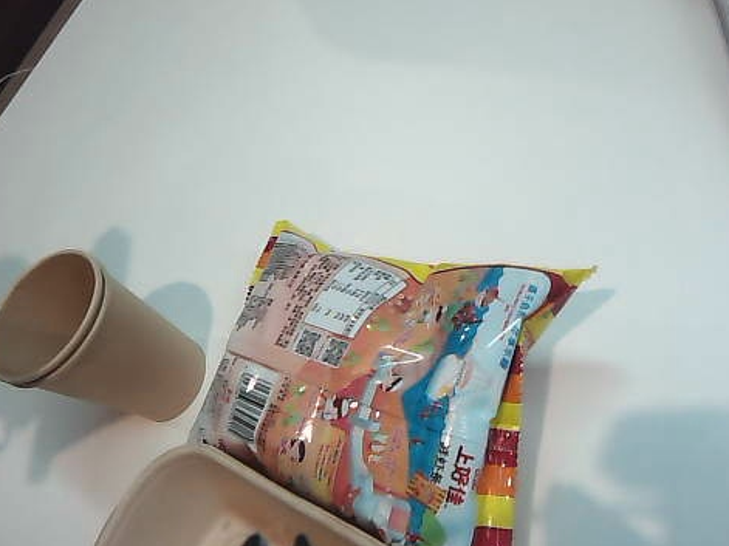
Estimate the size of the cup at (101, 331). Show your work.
Real span ~ 11.4 cm
Edges: (0, 307), (203, 356)
Apparent span = sqrt((203 - 0)**2 + (356 - 307)**2) = 209 px
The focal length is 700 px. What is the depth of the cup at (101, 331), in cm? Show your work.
Depth = focal length * real span / apparent span = 700 * 11.4 / 209 = 38.2 cm
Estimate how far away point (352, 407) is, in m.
0.283
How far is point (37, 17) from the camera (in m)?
2.895
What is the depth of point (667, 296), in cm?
30.5
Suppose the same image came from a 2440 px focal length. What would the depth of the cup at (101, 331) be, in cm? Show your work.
Depth = focal length * real span / apparent span = 2440 * 11.4 / 209 = 133.1 cm
